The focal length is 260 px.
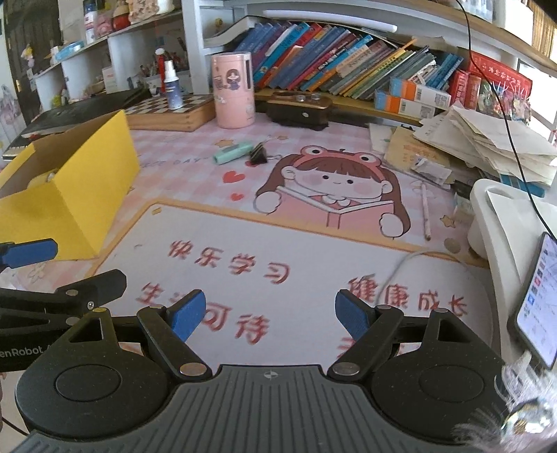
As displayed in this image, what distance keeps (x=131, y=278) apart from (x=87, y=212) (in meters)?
0.099

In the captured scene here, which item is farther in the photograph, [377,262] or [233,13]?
[233,13]

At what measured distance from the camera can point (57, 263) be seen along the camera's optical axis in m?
0.262

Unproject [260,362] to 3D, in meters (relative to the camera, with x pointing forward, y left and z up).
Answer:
(0.190, 0.007, -0.105)

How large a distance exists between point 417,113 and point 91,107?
3.246 feet

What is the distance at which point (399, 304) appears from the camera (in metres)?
0.220

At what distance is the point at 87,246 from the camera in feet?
0.835

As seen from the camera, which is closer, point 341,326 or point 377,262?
point 341,326

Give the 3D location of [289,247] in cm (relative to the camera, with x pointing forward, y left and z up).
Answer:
(27.7, -2.1, -1.7)

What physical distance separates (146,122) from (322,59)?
45.4 cm

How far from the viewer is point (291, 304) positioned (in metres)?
0.228

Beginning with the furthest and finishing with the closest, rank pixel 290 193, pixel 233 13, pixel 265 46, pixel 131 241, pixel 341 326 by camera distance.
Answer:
pixel 233 13 → pixel 265 46 → pixel 290 193 → pixel 131 241 → pixel 341 326

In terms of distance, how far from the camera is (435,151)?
42.0 centimetres

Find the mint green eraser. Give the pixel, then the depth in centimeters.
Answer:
(233,152), 40.4 centimeters

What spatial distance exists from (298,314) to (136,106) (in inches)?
27.44

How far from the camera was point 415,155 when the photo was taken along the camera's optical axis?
1.345 ft

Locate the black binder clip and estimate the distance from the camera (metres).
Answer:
(258,156), 0.398 metres

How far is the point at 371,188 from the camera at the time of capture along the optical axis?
351mm

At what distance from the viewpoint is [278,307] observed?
0.226m
